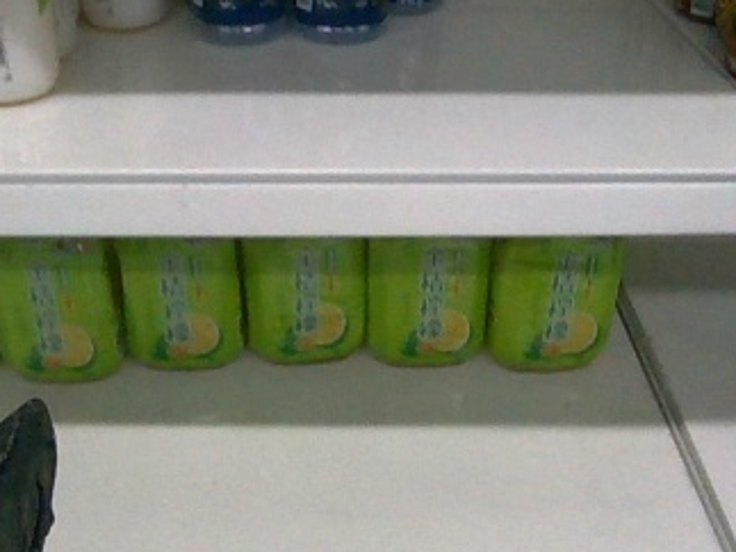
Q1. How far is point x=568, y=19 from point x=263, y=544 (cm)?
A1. 45.5 centimetres

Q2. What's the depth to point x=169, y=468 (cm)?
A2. 66.4 centimetres

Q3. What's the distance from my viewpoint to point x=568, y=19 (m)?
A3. 0.712 metres

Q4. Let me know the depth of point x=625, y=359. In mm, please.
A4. 773 millimetres

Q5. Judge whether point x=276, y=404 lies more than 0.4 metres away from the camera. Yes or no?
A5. Yes

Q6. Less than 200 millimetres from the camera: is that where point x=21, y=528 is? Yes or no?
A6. Yes

